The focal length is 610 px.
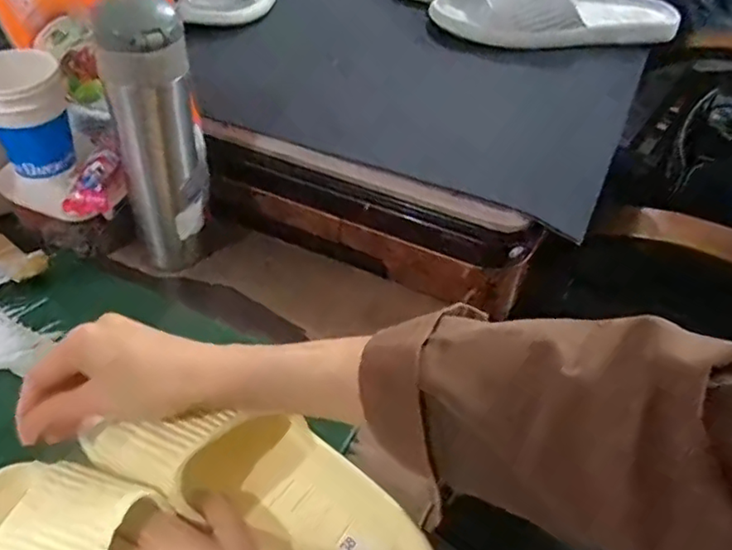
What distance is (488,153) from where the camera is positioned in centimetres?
74.6

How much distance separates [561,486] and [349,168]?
314 mm

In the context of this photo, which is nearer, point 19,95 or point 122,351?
point 122,351

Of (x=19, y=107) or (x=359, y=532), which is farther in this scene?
(x=19, y=107)

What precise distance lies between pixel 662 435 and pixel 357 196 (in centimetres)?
31.8

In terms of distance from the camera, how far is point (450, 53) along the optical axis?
0.699 metres

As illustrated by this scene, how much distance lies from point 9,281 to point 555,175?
576mm

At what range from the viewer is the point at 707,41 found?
1.113m

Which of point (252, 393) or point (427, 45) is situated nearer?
point (252, 393)

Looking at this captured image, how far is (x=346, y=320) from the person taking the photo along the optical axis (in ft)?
1.667

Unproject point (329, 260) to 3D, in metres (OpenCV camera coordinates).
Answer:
(-0.035, -0.014, 0.586)

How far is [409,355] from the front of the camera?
327 mm

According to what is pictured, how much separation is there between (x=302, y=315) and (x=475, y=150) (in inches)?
13.85

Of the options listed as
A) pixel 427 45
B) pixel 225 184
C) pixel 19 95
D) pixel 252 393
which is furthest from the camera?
pixel 427 45

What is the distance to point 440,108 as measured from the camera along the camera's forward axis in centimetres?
75.0

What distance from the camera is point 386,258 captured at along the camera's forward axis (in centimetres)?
55.9

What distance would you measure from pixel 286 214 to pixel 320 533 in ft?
0.993

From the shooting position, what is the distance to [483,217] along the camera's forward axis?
496 millimetres

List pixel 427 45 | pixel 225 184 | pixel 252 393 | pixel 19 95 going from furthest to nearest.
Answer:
1. pixel 427 45
2. pixel 225 184
3. pixel 19 95
4. pixel 252 393

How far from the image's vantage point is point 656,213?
72.3 centimetres

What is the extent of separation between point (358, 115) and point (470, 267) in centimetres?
37.2

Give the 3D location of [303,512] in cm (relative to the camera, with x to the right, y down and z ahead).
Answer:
(-4.1, 15.6, 39.7)

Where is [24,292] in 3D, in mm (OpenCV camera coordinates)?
(-293, 15, 503)
